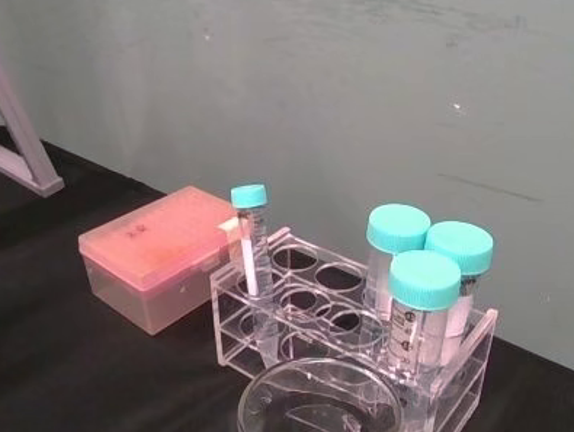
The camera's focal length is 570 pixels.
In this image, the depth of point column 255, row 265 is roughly 359 millimetres.
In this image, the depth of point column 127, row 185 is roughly 629 millimetres.
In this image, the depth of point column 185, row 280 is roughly 422 millimetres.
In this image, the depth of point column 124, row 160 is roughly 1174 millimetres.
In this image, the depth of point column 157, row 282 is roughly 402 millimetres.
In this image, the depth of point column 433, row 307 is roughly 269 millimetres.
